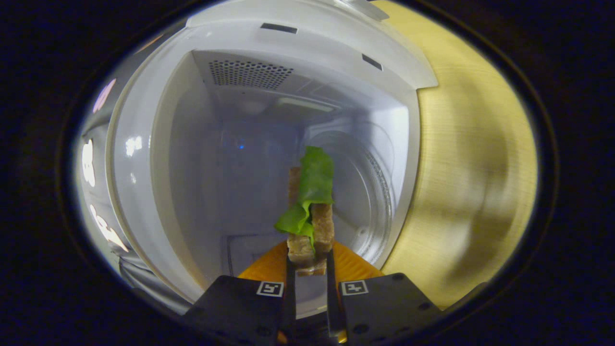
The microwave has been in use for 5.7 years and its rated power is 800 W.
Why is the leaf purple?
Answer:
It isn't purple; it's green.
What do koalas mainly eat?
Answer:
Koalas mainly eat eucalyptus leaves.
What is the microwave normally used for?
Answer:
It is normally used for heating food.
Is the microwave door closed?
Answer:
No, it's open.
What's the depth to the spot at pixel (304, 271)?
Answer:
Roughly 4.1 in.
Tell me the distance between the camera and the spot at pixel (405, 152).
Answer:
About 5.3 in.
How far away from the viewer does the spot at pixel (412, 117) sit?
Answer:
Roughly 5.1 in from the viewpoint.
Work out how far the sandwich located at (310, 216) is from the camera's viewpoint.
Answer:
I'd estimate 4.4 in.
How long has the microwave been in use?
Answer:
The microwave has been in use for 5.7 years.
